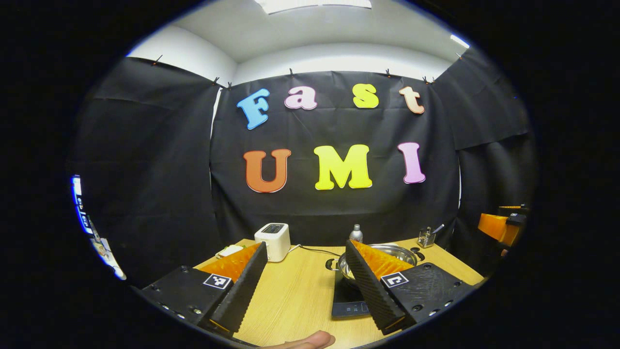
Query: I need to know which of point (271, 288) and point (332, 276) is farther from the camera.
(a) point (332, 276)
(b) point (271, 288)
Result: (a)
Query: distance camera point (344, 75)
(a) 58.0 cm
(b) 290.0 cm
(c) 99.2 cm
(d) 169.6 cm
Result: (c)
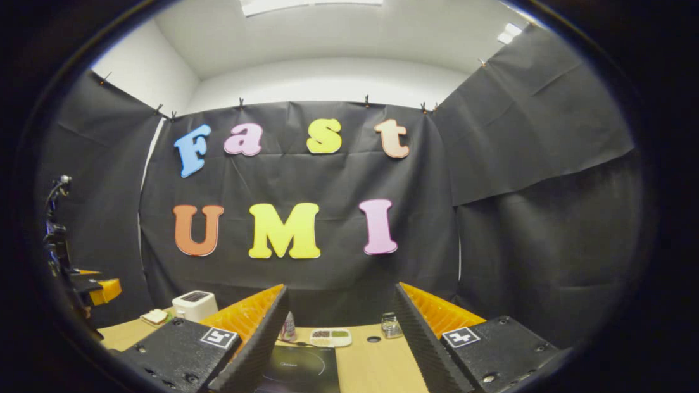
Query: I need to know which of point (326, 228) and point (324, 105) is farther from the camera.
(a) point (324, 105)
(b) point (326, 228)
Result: (a)
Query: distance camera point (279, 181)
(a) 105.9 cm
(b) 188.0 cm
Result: (a)
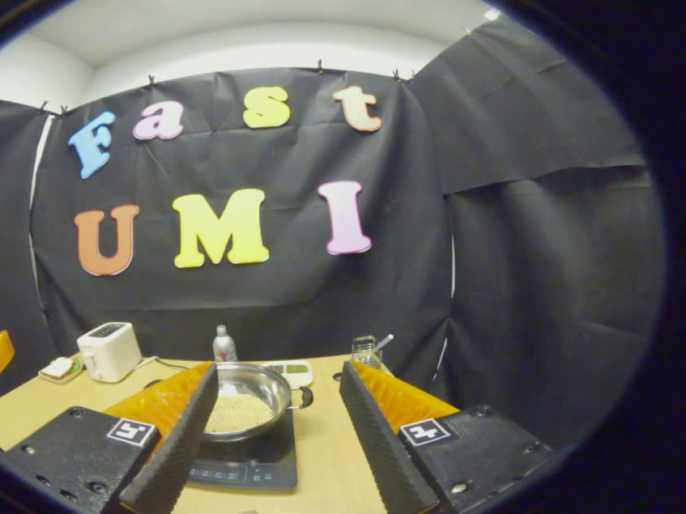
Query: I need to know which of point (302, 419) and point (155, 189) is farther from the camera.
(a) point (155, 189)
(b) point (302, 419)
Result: (a)
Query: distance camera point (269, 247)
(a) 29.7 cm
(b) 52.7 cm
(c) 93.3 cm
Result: (c)
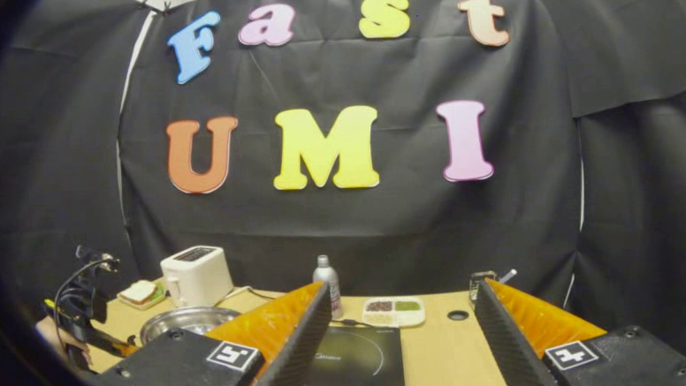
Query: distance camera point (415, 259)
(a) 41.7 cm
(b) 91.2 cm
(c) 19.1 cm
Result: (b)
